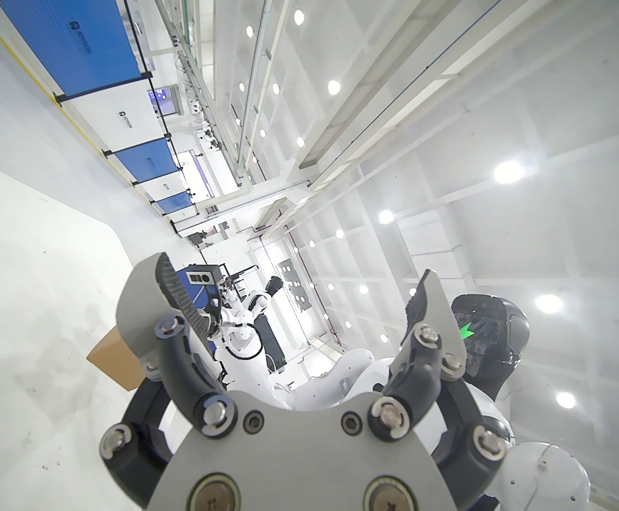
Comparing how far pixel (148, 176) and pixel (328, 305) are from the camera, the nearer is pixel (148, 176).
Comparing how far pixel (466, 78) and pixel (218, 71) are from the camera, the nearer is pixel (466, 78).
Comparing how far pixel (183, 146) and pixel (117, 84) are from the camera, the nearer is pixel (117, 84).
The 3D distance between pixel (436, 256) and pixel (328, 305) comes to 4.60 m.
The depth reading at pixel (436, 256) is 4.23 m.
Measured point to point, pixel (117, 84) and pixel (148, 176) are 2.30 m apart.
